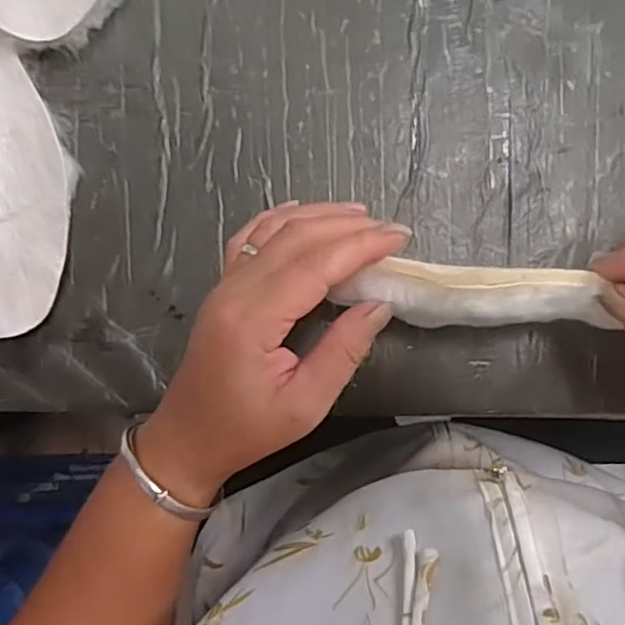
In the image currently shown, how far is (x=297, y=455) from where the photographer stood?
0.429 meters

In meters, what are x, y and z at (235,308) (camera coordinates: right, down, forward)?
(-0.030, -0.001, 0.261)

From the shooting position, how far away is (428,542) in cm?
25.1

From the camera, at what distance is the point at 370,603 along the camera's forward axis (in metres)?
0.236

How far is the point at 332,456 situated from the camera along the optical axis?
0.446m

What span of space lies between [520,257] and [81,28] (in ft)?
0.918

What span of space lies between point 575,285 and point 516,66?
0.152 meters

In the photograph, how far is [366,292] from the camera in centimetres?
27.6

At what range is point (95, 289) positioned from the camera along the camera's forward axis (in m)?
0.384

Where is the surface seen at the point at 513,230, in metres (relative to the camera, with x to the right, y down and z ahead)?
(0.115, -0.045, 0.353)

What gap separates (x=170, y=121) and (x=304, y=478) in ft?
0.814

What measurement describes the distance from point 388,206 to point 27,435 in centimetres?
105.6

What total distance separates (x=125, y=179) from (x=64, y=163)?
33mm

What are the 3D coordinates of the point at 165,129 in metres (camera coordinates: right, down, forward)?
(-0.083, -0.104, 0.376)

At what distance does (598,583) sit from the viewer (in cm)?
22.5

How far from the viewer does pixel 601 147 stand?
1.120 feet

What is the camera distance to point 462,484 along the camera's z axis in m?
0.272
